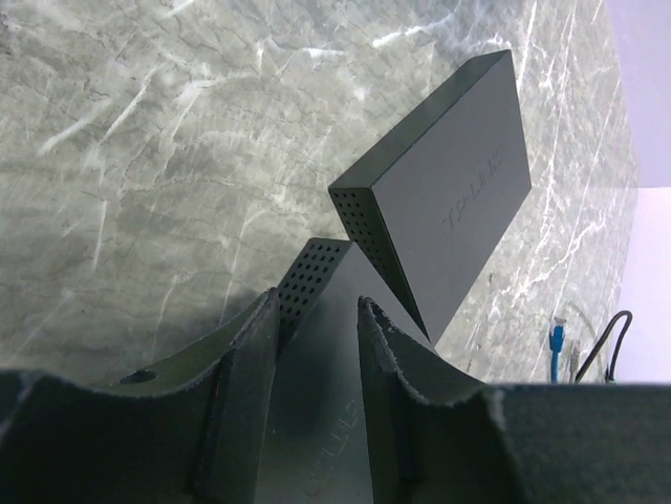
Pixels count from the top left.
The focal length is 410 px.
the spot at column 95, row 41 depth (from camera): 4.4 in
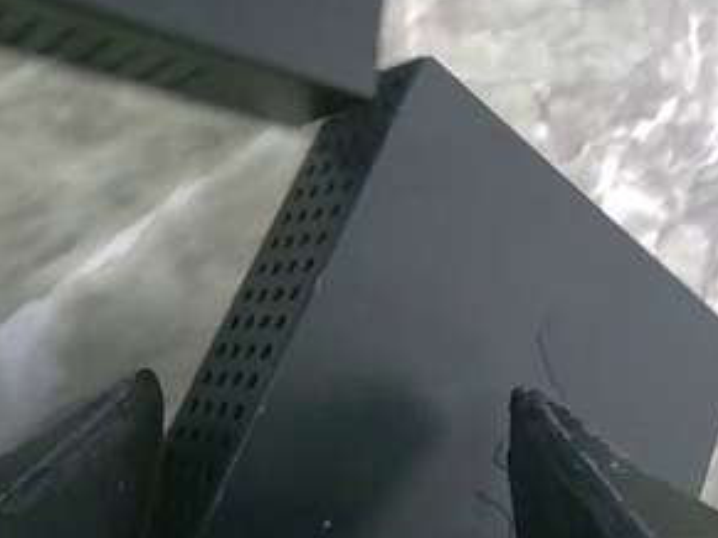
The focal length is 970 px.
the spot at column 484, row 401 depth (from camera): 6.5 in
